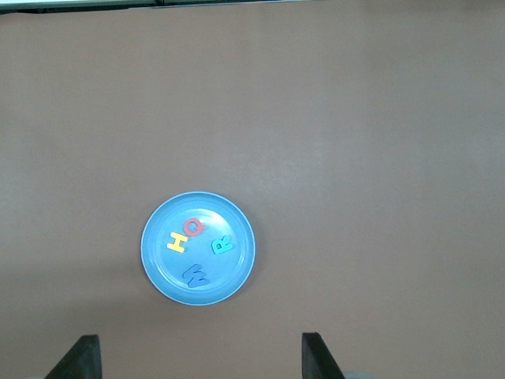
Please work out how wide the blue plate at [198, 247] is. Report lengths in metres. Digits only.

0.196

